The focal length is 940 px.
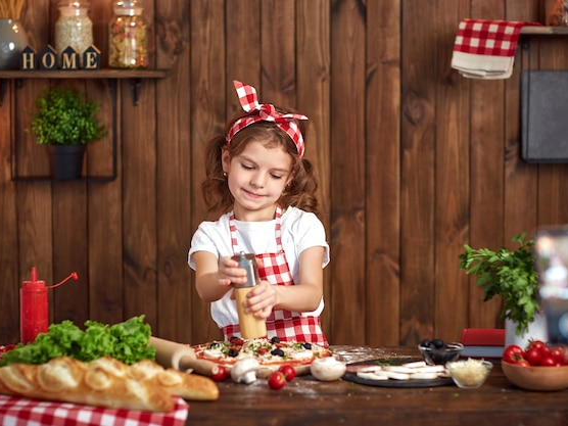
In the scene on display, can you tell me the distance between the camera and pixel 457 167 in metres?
3.62

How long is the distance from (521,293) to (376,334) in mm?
1657

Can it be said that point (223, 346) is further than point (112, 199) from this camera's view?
No

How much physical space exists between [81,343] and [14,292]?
181 centimetres

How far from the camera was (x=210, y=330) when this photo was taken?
3638 millimetres

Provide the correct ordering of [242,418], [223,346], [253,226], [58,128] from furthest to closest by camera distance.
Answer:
[58,128], [253,226], [223,346], [242,418]

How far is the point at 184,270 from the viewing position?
360 cm

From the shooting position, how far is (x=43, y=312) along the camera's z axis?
2169 mm

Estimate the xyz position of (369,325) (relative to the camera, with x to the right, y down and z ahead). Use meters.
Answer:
(0.33, 0.44, 3.66)

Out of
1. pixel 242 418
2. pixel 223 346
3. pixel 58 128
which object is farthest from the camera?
pixel 58 128

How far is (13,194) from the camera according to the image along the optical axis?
139 inches

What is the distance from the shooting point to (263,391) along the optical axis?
189 centimetres

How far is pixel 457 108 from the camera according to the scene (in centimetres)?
360

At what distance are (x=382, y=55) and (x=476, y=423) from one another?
2.06 metres

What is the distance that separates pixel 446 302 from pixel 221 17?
1394 mm

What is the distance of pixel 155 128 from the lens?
355 centimetres

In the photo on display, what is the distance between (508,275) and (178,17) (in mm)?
1911

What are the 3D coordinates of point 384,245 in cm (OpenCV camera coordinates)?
(39, 13, 362)

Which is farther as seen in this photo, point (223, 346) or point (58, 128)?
point (58, 128)

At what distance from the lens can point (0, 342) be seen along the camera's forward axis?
3.58m

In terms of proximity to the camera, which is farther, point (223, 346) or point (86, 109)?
point (86, 109)

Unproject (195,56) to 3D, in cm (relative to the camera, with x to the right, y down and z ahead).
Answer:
(-33, -59, 353)

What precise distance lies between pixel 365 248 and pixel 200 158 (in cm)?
72
